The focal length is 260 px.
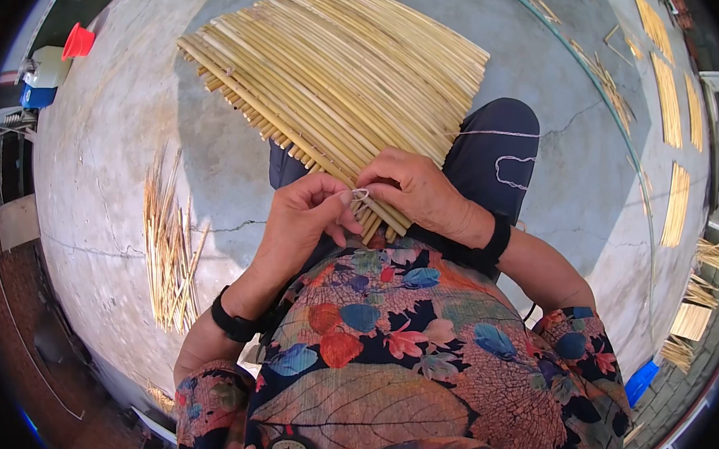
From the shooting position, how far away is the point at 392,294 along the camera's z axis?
24.3 cm

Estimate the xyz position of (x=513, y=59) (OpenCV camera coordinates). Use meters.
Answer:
(0.493, -0.527, 0.582)

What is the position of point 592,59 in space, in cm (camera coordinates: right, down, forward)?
(89.6, -62.9, 50.6)

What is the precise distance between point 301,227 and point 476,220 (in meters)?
0.177

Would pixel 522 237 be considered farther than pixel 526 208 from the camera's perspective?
No

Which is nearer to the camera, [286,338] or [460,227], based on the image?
[286,338]

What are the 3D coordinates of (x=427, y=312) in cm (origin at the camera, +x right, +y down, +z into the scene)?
(6.1, 8.0, 21.7)

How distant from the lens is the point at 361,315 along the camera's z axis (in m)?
0.215

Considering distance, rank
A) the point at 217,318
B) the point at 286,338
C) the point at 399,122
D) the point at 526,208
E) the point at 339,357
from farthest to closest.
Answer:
the point at 526,208 > the point at 399,122 > the point at 217,318 > the point at 286,338 > the point at 339,357

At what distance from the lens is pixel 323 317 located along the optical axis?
21.3cm

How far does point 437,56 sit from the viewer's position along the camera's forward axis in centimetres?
45.2

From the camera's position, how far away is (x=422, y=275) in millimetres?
269

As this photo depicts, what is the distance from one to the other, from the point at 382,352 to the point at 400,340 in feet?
0.063

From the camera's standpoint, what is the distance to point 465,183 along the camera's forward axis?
0.324 meters

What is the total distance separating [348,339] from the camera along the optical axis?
191mm

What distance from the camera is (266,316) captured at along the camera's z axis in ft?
0.894

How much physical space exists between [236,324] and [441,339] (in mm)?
205

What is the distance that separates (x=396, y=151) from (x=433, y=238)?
13.7 cm

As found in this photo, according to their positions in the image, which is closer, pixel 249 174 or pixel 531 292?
pixel 531 292

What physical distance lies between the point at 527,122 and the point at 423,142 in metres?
0.162

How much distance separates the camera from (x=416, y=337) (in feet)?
0.633

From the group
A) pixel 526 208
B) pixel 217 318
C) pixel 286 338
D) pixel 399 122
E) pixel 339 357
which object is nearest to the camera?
pixel 339 357

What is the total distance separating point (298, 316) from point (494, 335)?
176 mm
